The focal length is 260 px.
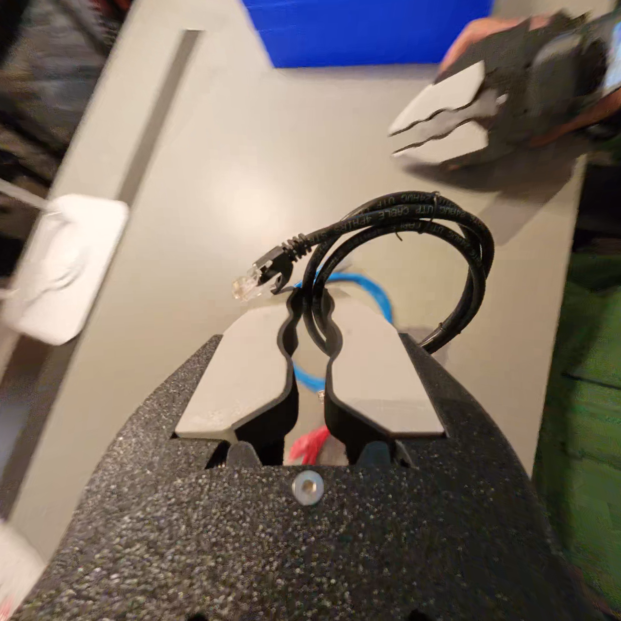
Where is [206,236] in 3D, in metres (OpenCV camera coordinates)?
(-0.147, -0.104, 0.368)

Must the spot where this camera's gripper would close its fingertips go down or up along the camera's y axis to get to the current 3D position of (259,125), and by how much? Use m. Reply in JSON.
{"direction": "up", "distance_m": 0.262}

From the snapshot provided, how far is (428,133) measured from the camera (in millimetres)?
318

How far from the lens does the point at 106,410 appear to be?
349 millimetres

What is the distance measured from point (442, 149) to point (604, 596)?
464mm

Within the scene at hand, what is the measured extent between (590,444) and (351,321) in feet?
1.018

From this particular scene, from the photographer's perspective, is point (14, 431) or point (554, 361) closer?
point (554, 361)

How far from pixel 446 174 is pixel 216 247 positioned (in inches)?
11.94

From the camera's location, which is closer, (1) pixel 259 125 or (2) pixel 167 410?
(2) pixel 167 410

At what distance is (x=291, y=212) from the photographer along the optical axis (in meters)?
0.343

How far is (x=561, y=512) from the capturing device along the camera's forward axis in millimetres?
266

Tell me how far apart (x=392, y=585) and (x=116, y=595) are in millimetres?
40

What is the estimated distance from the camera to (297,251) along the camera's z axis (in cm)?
11.4

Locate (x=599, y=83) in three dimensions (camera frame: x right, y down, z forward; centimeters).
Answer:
(16.5, -13.0, 14.9)

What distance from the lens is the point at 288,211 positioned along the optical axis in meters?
0.345

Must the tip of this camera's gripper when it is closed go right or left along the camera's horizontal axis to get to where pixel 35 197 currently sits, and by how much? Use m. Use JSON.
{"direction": "left", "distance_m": 0.413}

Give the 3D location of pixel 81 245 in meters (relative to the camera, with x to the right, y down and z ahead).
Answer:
(-0.359, -0.102, 0.409)

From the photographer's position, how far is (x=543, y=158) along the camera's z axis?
0.926 ft

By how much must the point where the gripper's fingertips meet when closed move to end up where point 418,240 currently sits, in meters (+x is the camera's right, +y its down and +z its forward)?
(0.124, -0.070, 0.154)

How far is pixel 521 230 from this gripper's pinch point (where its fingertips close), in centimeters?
26.8

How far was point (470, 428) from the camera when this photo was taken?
0.210 ft

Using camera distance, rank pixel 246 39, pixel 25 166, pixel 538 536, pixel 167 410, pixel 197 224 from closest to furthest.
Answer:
pixel 538 536 < pixel 167 410 < pixel 197 224 < pixel 246 39 < pixel 25 166

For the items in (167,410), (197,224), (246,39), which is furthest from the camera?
(246,39)

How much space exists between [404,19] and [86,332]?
1.870 ft

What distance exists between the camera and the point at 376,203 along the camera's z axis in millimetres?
115

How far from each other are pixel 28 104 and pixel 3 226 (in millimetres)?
1091
